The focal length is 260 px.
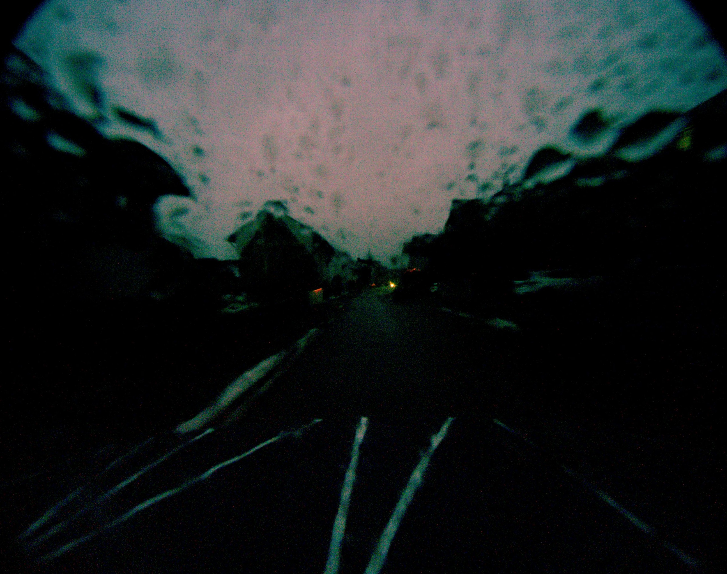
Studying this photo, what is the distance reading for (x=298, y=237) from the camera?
1123 inches

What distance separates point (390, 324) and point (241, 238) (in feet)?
78.6

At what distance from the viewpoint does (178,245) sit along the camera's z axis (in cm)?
931

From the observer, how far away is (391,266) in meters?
45.8

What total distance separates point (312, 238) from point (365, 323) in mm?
19343

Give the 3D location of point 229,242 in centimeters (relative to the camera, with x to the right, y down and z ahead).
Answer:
(-1522, -533, 2861)

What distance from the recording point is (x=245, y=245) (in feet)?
93.5

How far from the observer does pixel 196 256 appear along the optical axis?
398 inches

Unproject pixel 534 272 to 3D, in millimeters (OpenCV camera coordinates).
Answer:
(10548, -1101, 15890)

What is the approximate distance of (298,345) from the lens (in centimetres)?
706

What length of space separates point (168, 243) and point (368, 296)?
29.9 m

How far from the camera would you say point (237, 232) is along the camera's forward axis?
2822 cm

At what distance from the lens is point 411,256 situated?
201ft

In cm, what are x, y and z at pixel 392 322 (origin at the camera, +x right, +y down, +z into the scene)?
(123, 147, 1142)

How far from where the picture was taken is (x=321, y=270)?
3328 cm
